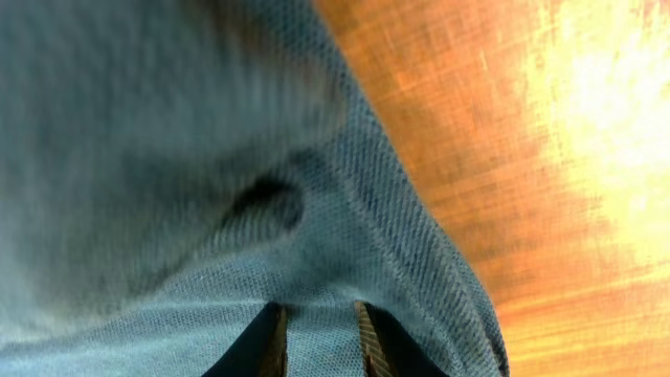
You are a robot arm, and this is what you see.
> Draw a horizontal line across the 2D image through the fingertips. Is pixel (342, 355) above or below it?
below
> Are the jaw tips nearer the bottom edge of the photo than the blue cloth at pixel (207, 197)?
yes
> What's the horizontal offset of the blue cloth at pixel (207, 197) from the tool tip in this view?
left: 24 mm
